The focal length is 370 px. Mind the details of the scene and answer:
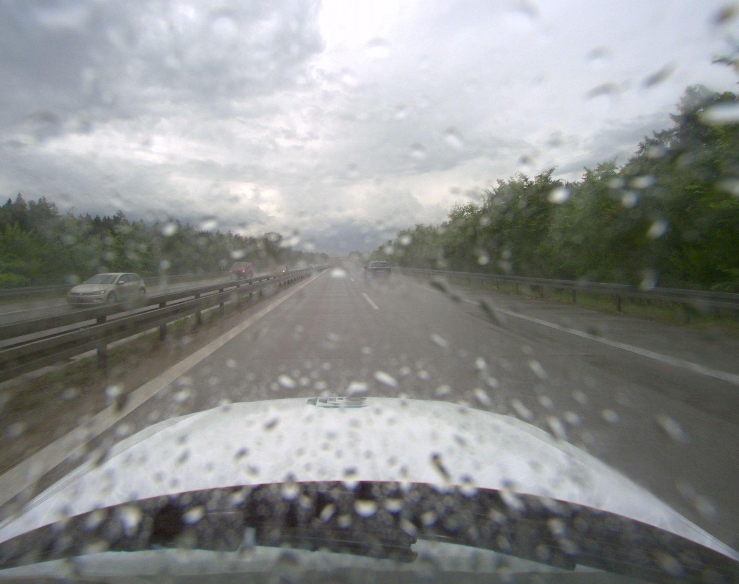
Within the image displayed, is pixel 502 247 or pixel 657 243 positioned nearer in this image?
pixel 657 243

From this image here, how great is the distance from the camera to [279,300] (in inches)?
569

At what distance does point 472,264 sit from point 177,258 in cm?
3295

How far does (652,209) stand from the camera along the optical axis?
13964 millimetres

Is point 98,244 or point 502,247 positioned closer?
point 502,247

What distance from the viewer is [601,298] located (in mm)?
15490

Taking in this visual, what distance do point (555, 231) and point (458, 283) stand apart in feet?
26.5

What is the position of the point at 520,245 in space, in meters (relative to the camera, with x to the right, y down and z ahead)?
(8.87, -2.83, 22.79)

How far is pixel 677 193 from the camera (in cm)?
1208

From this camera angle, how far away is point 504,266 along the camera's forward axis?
25581 millimetres

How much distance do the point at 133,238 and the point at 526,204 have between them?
3282 centimetres

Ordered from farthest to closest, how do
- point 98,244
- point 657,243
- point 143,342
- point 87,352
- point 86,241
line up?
point 98,244 → point 86,241 → point 657,243 → point 143,342 → point 87,352

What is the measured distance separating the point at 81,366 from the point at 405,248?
49.5m

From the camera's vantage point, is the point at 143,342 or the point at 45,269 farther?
the point at 45,269

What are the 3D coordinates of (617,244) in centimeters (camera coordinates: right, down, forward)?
(954, -193, 1528)

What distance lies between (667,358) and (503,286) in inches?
593

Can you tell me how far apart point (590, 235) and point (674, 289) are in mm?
7117

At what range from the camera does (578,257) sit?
18328mm

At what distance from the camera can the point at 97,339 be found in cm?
473

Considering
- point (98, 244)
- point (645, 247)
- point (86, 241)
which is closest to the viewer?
point (645, 247)

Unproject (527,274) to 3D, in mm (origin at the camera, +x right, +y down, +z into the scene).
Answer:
(9531, -1163, 23792)

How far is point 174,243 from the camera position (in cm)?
3986

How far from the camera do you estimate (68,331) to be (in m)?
5.07
